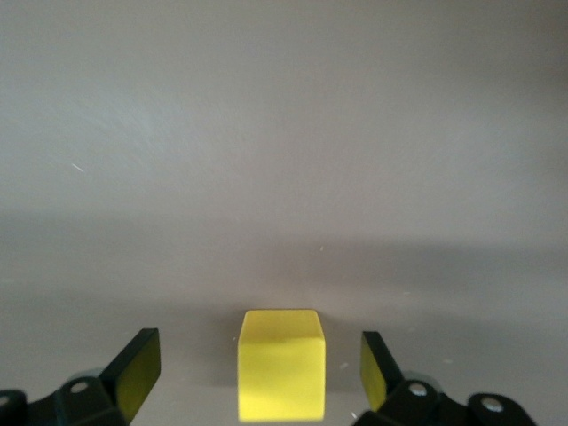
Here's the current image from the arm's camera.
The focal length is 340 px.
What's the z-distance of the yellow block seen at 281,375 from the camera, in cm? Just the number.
19.7

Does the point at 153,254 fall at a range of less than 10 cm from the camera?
No

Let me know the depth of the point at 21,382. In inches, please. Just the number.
9.7

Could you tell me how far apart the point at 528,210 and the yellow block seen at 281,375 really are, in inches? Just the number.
7.7

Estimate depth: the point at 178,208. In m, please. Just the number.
0.236

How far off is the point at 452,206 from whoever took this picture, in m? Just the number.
0.233

